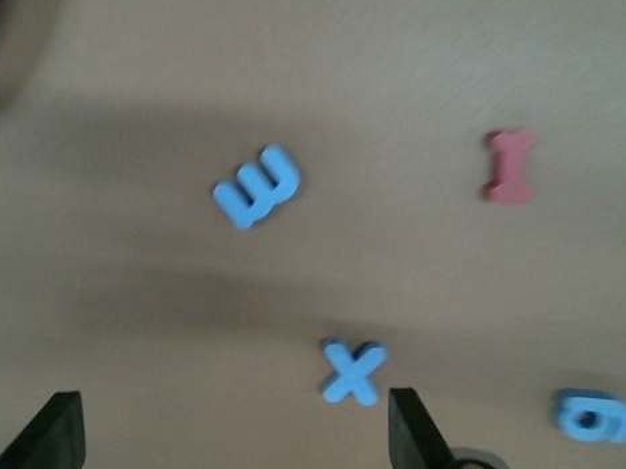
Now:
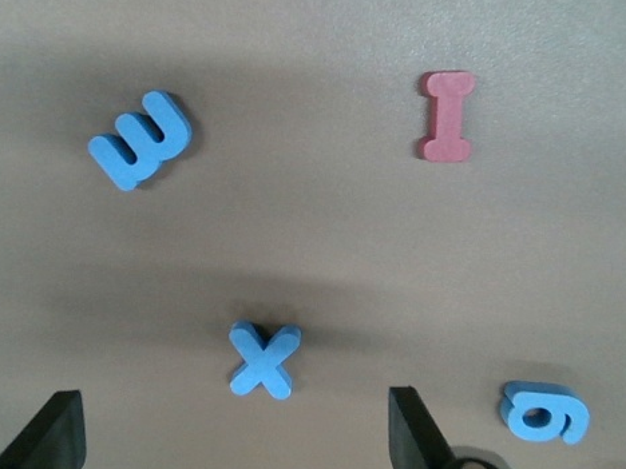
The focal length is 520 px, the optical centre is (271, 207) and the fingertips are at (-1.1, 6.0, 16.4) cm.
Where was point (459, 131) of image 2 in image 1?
[519, 178]
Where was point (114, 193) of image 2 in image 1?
[231, 230]
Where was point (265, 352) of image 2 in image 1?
[355, 365]
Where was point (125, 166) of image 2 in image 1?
[243, 208]
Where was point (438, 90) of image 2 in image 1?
[501, 145]
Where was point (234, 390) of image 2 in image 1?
[326, 399]
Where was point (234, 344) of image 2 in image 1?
[328, 358]
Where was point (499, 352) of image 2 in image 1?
[553, 363]
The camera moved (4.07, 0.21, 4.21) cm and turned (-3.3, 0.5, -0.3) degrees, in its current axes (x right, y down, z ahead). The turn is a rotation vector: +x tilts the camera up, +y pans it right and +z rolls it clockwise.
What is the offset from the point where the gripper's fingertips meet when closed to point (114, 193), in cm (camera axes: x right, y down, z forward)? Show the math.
Match in image 1: (231, 230)
Lens distortion: small
Without the rotation = (231, 230) rotated by (3.3, -0.5, 0.3) degrees = (226, 200)
Disparity in x = 226 − 114 = 112 px
Pixels from centre = 226 − 271 = -45 px
Depth = (focal length × move right − pixels from centre × move ahead) / disparity = (520 × 4.07 − (-45) × 4.21) / 112 = (2116.4 − (-189.45)) / 112 = 2305.85 / 112 = 20.6 cm
Right of the camera = (x − centre x) × depth / focal length = (114 − 271) × 20.6 / 520 = -6.2 cm
Down from the camera = (y − centre y) × depth / focal length = (193 − 207) × 20.6 / 520 = -0.6 cm
Offset = (right, down, depth) − fingertips = (-6.2, -0.6, 20.6) − (-1.1, 6.0, 16.4) = (-5.1, -6.6, 4.2) cm
Between the fingers? no
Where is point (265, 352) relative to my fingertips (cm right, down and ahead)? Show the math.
Match in image 1: (355, 365)
Lens distortion: small
Without the rotation = (355, 365) rotated by (3.3, -0.5, 0.3) degrees = (348, 333)
Disparity in x = 348 − 265 = 83 px
Pixels from centre = 348 − 271 = 77 px
Depth = (focal length × move right − pixels from centre × move ahead) / disparity = (520 × 4.07 − 77 × 4.21) / 83 = (2116.4 − 324.17) / 83 = 1792.23 / 83 = 21.6 cm
Right of the camera = (x − centre x) × depth / focal length = (265 − 271) × 21.6 / 520 = -0.2 cm
Down from the camera = (y − centre y) × depth / focal length = (352 − 207) × 21.6 / 520 = 6.0 cm
Offset = (right, down, depth) − fingertips = (-0.2, 6.0, 21.6) − (-1.1, 6.0, 16.4) = (0.9, 0.0, 5.2) cm
Between the fingers? no
